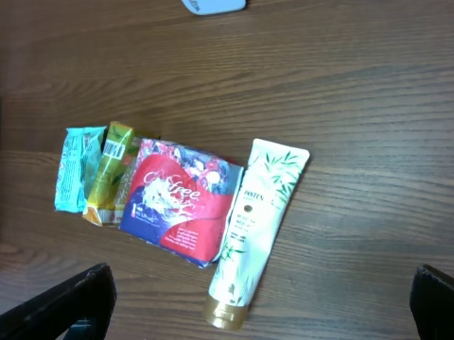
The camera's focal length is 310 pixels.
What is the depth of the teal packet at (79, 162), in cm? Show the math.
Actual size ≈ 12.7 cm
Edge pixels: (71, 211), (86, 128)
Size in pixels = √((86 − 71)² + (211 − 128)²) = 84 px
Depth = focal length × actual size ÷ size in pixels = 310 × 12.7 ÷ 84 = 46.9 cm
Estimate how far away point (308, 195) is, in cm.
35.8
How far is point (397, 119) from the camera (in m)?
0.336
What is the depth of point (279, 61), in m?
0.393
